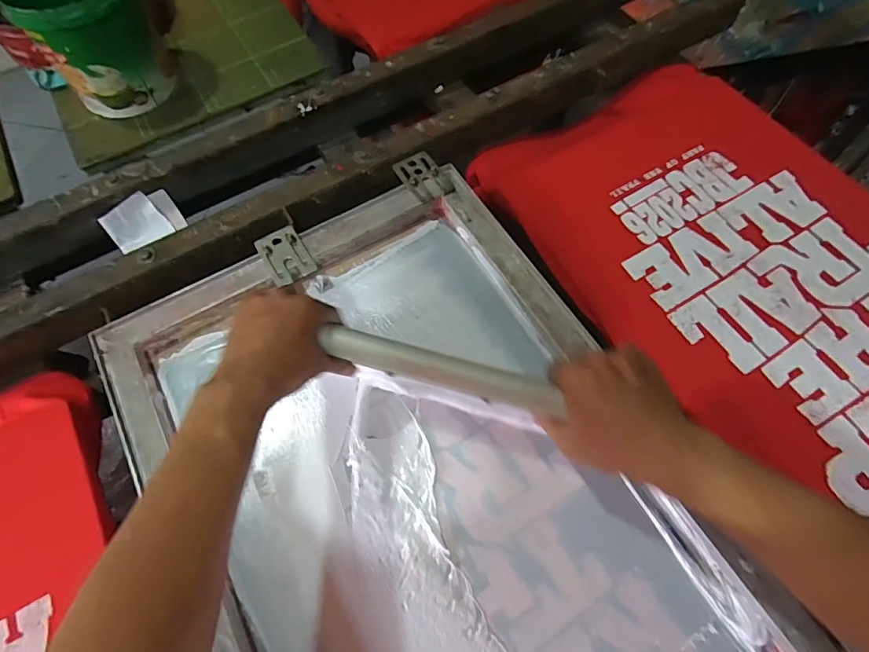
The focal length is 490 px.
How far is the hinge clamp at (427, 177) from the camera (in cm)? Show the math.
Edge pixels: (404, 158), (441, 197)
True span ~ 7.0 cm
Span in the image = sqrt((441 - 404)**2 + (197 - 158)**2) = 54 px
Distance = focal length * true span / span in the image = 490 * 7.0 / 54 = 63.5 cm
